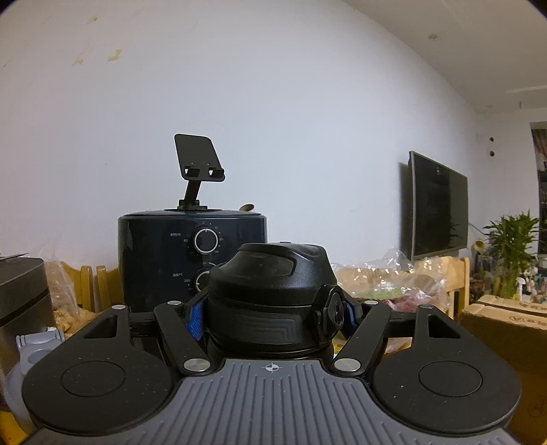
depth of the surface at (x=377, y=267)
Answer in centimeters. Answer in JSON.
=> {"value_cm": 55.9}
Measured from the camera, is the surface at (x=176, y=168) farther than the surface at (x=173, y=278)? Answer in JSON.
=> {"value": true}
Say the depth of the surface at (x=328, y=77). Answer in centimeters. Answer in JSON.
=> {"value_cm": 96.1}
